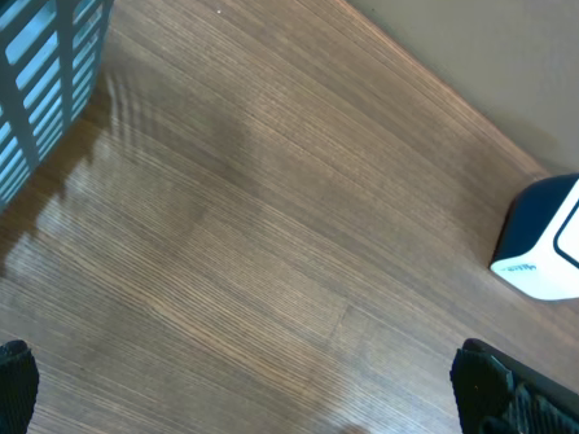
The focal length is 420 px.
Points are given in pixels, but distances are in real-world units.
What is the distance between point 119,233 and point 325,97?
24.4 cm

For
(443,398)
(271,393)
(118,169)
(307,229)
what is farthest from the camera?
(443,398)

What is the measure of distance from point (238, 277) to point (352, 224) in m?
0.129

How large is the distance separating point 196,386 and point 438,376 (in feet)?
0.816

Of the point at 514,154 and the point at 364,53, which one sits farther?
the point at 514,154

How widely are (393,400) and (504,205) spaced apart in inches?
10.26

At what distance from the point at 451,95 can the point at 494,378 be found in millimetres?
478

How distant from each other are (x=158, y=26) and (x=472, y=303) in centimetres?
42.6

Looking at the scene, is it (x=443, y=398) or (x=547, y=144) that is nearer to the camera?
(x=443, y=398)

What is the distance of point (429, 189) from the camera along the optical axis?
1.546ft

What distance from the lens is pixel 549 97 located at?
46.9 cm

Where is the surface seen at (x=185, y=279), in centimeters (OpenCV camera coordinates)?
(-8.8, 5.3, 35.1)

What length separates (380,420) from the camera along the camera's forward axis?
408mm

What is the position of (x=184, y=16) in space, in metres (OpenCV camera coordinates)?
(-0.099, -0.189, 0.384)

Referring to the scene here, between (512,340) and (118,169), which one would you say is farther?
(512,340)

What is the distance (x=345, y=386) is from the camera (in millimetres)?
398

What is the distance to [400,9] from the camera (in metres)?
0.452

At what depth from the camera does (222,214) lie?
37.2 cm

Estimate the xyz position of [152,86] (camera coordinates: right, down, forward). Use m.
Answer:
(-0.122, -0.116, 0.362)

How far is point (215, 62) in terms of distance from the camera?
0.391 meters

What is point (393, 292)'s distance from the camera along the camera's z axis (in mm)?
434

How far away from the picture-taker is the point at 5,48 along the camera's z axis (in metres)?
0.130

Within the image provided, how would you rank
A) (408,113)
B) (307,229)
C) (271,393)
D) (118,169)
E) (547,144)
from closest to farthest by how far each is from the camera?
(118,169) < (271,393) < (307,229) < (408,113) < (547,144)
